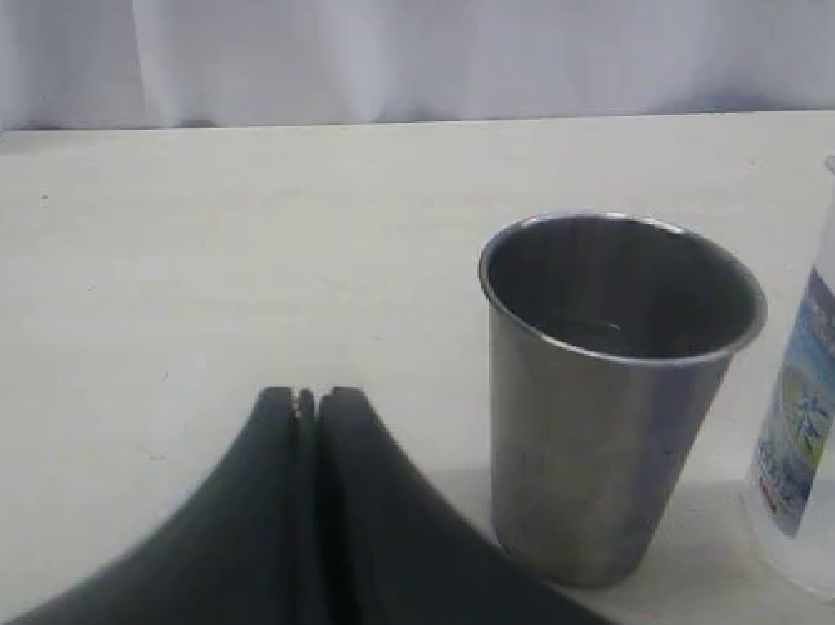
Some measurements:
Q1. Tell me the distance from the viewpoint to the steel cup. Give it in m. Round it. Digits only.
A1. 0.24

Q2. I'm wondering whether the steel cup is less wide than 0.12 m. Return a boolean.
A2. true

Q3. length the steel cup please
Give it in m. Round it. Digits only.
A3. 0.13

